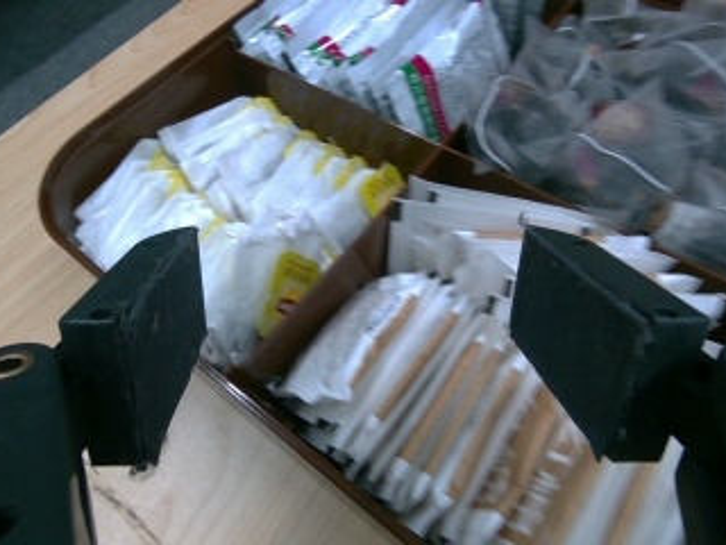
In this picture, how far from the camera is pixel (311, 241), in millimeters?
185 millimeters
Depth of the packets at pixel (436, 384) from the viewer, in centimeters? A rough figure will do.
15 centimeters
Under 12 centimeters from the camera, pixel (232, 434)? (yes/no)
No
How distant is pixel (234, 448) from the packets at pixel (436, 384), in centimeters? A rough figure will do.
9 centimeters
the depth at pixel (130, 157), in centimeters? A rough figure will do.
22 centimeters
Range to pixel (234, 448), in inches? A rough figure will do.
8 inches
